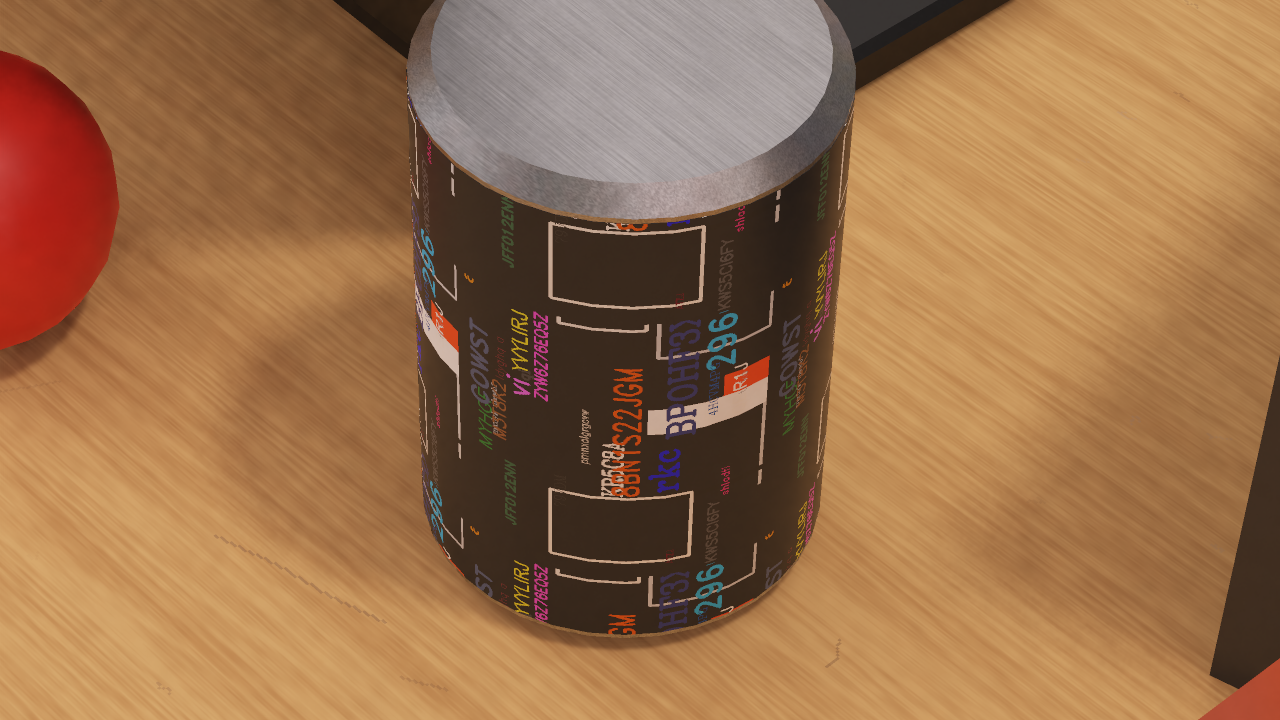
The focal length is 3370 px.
I need to know: is the can at (626, 297) over 220 mm from the camera?
Yes.
what depth is pixel (539, 65) at
549 mm.
What depth would a depth sensor at the camera report for pixel (619, 25)?
557 mm.
Pixel (762, 415) is how far from the camera?
573 mm.
the camera and pixel (798, 262) more than 240 mm apart?
Yes.
what is distance of pixel (749, 299) to the camera
550 mm.
Work out whether pixel (760, 238) or pixel (83, 151) is the more distant one.
Pixel (83, 151).
